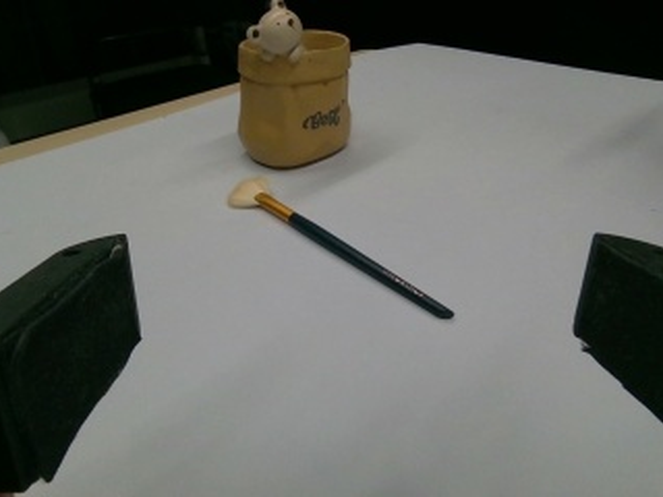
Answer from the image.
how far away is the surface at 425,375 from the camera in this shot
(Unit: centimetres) 17.4cm
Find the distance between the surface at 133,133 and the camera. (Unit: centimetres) 38.9cm
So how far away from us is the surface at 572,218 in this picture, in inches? 10.3in
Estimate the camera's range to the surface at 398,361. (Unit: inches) 7.1in
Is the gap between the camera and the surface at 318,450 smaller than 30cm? yes
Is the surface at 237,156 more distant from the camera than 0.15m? yes
